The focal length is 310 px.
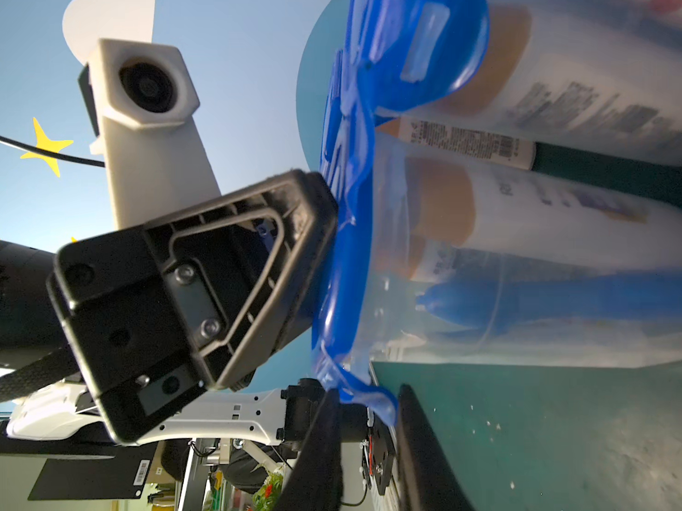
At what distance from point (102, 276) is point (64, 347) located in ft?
0.288

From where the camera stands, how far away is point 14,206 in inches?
27.29

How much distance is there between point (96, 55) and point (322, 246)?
0.119 m

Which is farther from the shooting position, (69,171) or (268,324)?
(69,171)

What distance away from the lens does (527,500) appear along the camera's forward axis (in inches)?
7.74

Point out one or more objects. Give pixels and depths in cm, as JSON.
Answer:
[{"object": "lid", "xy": [340, 278], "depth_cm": 8.1}, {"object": "toiletry kits", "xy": [566, 221], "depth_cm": 9.5}]

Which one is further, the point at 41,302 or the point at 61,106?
the point at 61,106

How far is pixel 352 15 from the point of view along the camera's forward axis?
0.092 meters

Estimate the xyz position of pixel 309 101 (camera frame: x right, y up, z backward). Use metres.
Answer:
(-0.070, 0.333, -0.701)

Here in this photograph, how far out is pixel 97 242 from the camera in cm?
11.1

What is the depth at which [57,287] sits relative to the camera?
0.367 feet

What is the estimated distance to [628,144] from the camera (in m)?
0.104

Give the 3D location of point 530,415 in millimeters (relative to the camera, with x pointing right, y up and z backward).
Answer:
(122, -95, -198)

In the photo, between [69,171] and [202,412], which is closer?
[202,412]

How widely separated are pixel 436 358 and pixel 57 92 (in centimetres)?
87.6

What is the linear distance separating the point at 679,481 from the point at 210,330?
190mm

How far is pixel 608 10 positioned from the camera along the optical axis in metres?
0.079

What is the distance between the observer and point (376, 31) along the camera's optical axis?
0.233 ft
